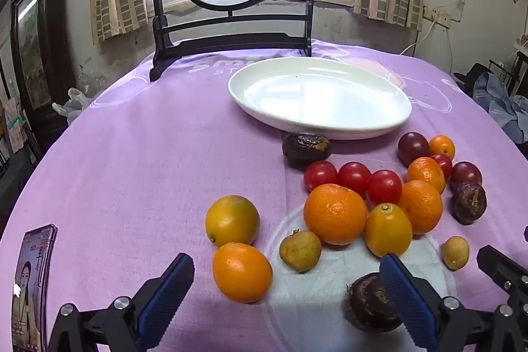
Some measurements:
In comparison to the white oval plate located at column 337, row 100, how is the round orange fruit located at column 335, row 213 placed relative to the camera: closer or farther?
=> closer
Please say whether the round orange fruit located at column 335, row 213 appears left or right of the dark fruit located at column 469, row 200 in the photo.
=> left
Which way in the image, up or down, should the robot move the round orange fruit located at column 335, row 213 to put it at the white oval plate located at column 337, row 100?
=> up
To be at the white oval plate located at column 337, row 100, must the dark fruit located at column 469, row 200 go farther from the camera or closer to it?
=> farther
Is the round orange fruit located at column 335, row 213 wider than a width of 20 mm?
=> yes
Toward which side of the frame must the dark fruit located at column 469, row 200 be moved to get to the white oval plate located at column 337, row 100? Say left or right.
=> left
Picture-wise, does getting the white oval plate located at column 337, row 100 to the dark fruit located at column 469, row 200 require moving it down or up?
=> down
